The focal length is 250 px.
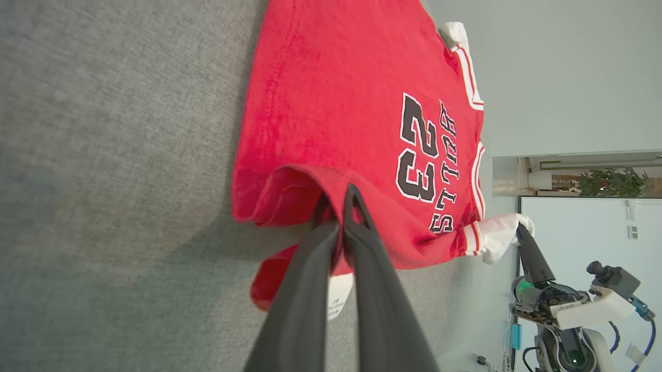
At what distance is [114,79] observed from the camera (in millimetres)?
83

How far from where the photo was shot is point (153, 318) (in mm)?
96

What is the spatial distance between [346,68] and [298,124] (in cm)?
6.0

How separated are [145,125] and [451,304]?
41.9 centimetres

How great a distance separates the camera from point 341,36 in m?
0.16

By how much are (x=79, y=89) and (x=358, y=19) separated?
165 millimetres

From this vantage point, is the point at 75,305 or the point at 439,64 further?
the point at 439,64

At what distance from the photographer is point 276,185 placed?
116 mm

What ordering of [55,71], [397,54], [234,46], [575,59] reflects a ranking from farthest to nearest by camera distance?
[575,59]
[397,54]
[234,46]
[55,71]

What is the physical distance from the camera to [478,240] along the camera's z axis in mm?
302

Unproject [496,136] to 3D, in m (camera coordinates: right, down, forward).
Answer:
(0.719, -0.179, 1.076)

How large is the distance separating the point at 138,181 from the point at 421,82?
0.830ft

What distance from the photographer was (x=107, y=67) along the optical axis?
0.268 ft

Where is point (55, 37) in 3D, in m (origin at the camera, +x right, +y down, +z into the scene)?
(-0.084, -0.043, 0.072)

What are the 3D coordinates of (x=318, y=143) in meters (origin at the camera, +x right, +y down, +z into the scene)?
(-0.007, -0.020, 0.148)

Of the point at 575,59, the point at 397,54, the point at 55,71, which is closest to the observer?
the point at 55,71

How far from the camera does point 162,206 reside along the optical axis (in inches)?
3.76

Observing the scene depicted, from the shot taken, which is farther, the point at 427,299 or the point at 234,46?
the point at 427,299

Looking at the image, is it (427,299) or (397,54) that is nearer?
(397,54)

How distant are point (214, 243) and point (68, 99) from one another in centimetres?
7.1

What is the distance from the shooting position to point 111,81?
8.3 centimetres

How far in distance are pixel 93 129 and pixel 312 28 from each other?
4.58 inches

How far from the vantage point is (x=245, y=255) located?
0.12 m
